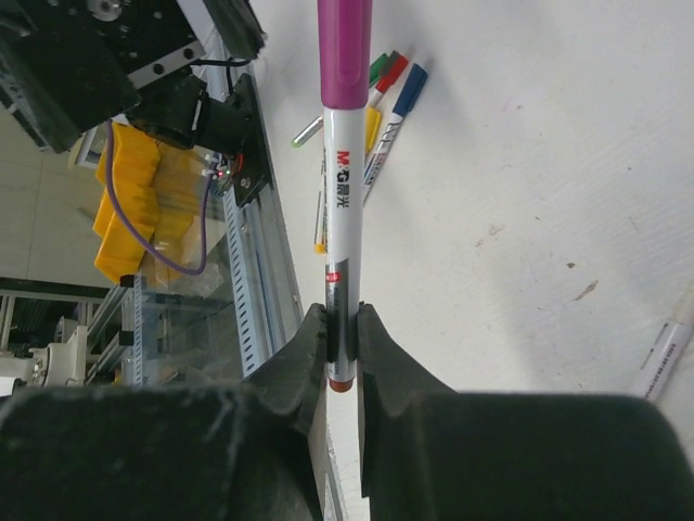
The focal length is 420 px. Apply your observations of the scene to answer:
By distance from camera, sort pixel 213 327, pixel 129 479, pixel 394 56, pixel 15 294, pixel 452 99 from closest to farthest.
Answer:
1. pixel 129 479
2. pixel 452 99
3. pixel 394 56
4. pixel 213 327
5. pixel 15 294

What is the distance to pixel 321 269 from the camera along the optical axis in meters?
0.398

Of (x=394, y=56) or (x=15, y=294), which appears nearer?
(x=394, y=56)

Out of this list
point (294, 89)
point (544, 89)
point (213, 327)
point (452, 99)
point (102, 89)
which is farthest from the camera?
point (213, 327)

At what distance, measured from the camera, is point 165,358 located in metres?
0.676

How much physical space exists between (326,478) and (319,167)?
0.938 ft

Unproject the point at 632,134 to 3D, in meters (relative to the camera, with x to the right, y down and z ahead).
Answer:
(0.151, -0.069, 0.221)

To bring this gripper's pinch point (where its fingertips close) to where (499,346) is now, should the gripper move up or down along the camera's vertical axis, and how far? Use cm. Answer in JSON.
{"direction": "down", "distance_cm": 3.3}

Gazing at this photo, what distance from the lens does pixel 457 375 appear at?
0.276m

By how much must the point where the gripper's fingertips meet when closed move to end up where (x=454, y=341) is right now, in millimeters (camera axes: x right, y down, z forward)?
(72, 34, 132)

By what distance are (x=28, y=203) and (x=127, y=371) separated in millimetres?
2316

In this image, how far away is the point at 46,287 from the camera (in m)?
2.464

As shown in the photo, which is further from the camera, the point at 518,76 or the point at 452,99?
the point at 452,99

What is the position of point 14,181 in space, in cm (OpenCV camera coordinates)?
(-196.1, -47.9, 245.1)

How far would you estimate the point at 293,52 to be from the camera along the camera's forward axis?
0.508 m

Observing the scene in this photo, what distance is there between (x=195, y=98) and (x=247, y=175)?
0.343ft

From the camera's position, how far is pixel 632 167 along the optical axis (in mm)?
219

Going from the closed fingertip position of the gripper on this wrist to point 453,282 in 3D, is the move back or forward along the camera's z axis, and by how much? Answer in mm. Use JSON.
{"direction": "forward", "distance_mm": 140}

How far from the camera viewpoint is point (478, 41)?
0.306 m

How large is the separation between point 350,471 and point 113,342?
0.646 meters

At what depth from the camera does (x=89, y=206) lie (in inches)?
105.94

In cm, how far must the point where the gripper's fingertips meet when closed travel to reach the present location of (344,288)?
2.7

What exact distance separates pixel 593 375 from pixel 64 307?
3.105 metres

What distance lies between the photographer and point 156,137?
1.615 ft

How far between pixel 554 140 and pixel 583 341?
0.390 feet

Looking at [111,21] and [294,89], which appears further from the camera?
[294,89]

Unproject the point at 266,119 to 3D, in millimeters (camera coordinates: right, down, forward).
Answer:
(-104, -181, 530)
